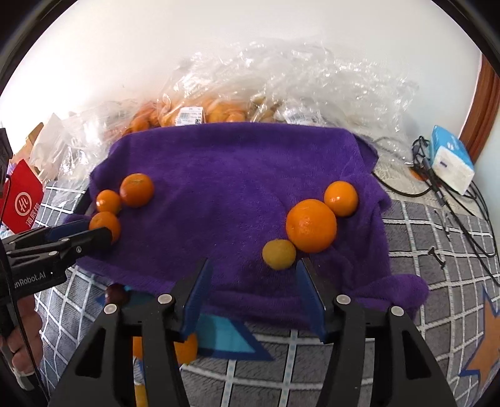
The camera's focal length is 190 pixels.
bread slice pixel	No bread slice in this image.
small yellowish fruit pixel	(279, 254)
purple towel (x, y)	(225, 175)
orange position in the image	(187, 347)
